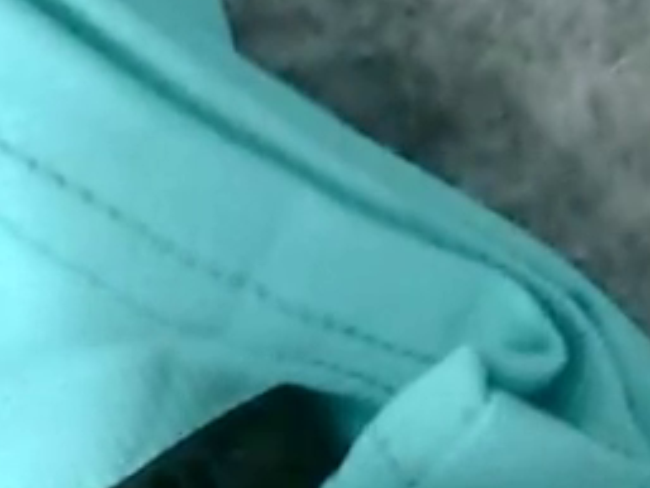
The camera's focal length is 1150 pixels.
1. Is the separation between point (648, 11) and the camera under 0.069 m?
Nope
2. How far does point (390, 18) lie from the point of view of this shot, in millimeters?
103 mm
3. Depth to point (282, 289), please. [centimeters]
11.6 cm
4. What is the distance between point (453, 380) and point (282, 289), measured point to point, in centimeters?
2.1 cm
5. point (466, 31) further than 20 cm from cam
Nope
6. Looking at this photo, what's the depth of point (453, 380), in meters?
0.105 m
